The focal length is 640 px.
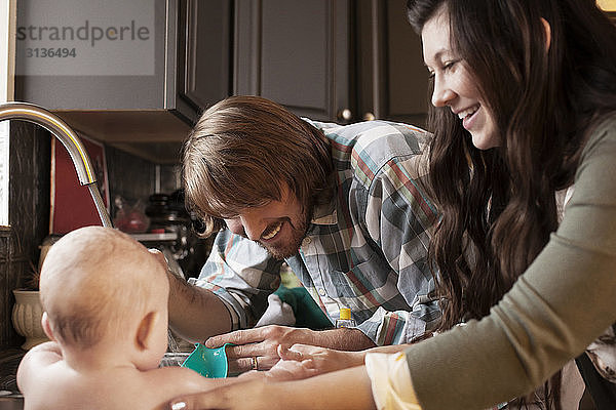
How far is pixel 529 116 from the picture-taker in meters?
0.74

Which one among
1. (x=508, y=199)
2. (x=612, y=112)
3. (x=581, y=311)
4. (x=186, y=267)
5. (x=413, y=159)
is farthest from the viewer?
(x=186, y=267)

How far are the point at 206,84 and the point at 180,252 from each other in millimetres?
576

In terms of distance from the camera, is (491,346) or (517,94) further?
(517,94)

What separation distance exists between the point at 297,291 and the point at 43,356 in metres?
0.98

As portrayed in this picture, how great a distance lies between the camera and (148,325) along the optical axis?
65cm

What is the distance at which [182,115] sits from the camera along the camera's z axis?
5.27 feet

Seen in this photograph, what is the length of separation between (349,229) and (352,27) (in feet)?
3.85

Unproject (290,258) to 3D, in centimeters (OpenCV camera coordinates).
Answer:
(-4, 12, 140)

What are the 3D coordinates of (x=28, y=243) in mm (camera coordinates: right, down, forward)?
(-666, 92, 1518)

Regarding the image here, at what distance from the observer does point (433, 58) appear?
0.83 m

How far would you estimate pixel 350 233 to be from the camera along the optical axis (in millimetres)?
1266

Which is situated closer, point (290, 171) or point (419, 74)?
point (290, 171)

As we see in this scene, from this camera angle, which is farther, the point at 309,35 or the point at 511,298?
the point at 309,35

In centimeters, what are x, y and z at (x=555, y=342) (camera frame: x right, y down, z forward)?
(22, 12, 56)

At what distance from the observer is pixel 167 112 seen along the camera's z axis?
1.56 m

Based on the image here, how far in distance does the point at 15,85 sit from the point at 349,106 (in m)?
1.11

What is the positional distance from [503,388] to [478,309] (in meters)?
0.41

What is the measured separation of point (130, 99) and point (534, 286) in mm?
1175

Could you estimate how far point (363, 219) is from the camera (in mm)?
1220

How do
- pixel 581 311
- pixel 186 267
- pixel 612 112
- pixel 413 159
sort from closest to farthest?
pixel 581 311
pixel 612 112
pixel 413 159
pixel 186 267

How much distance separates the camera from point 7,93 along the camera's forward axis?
57.7 inches

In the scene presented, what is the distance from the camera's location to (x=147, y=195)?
2.39 meters
